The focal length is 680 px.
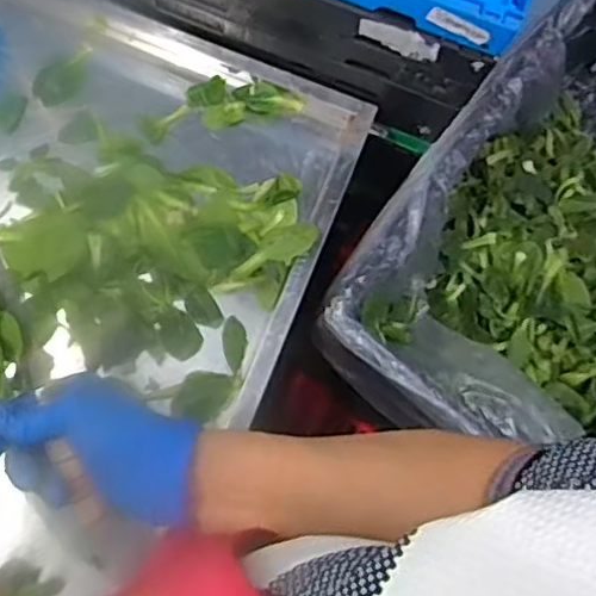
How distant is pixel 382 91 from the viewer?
2.246ft

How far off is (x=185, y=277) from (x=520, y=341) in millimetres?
389

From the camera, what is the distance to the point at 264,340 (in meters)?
0.636

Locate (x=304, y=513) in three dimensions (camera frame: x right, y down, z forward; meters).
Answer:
(-0.001, 0.120, 0.429)

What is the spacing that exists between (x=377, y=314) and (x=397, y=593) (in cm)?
46.3

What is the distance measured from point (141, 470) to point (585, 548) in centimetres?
25.9

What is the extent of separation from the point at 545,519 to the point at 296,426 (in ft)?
2.185

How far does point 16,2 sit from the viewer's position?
75.3cm

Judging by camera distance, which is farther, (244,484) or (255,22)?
(255,22)

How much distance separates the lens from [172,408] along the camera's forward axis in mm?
614

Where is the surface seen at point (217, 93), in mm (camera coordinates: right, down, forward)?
(-85, -215, 684)

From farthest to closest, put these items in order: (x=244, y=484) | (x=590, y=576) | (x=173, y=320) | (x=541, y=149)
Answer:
(x=541, y=149) > (x=173, y=320) > (x=244, y=484) > (x=590, y=576)

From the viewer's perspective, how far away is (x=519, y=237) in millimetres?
838

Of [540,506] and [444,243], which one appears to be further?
[444,243]

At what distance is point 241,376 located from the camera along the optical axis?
2.071ft

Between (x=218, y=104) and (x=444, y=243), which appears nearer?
(x=218, y=104)

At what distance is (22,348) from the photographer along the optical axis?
0.440m

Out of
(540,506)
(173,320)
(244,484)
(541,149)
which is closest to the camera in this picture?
(540,506)

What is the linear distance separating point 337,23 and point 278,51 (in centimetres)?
8.8

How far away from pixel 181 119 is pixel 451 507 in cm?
44.5

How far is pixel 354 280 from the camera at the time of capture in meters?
0.678

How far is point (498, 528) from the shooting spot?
0.268 meters

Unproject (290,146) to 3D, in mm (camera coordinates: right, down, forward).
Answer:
(-10, -160, 700)
